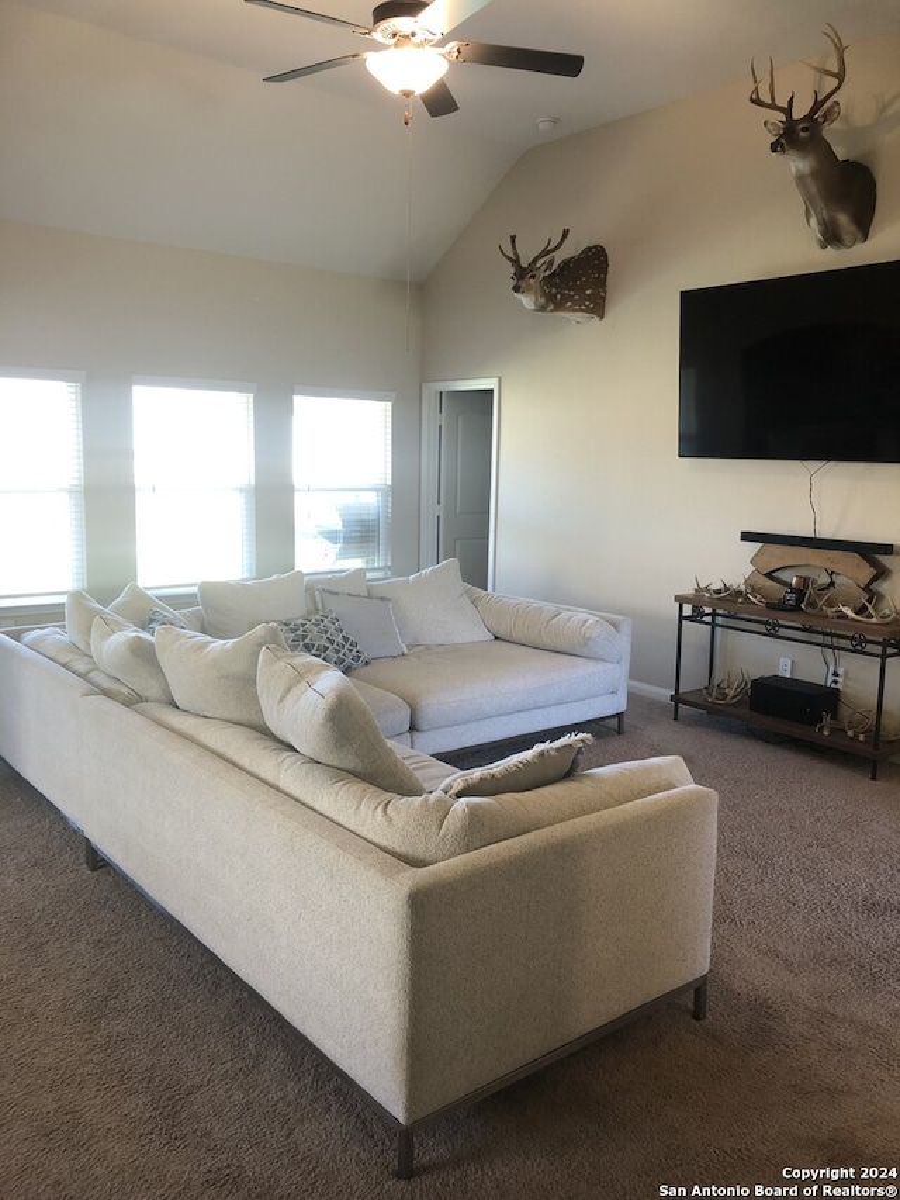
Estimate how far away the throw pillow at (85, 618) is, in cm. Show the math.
Endpoints: (91, 597), (72, 644)
True size: about 19.8 cm
Apparent size = sqrt((91 - 72)^2 + (644 - 597)^2) = 51 px
Focal length: about 960 px
Depth = focal length * true size / apparent size = 960 * 19.8 / 51 = 372.7 cm
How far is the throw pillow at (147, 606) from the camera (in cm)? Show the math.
Endpoints: (126, 587), (184, 627)
True size: about 31.5 cm
Apparent size = sqrt((184 - 126)^2 + (627 - 587)^2) = 70 px
Depth = focal length * true size / apparent size = 960 * 31.5 / 70 = 432.0 cm
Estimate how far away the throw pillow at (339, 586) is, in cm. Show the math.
Endpoints: (306, 593), (367, 584)
True size: about 32.9 cm
Apparent size = sqrt((367 - 306)^2 + (593 - 584)^2) = 62 px
Depth = focal length * true size / apparent size = 960 * 32.9 / 62 = 509.4 cm
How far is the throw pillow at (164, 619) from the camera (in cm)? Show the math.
Endpoints: (144, 630), (185, 623)
True size: about 18.2 cm
Apparent size = sqrt((185 - 144)^2 + (630 - 623)^2) = 42 px
Depth = focal length * true size / apparent size = 960 * 18.2 / 42 = 416.0 cm
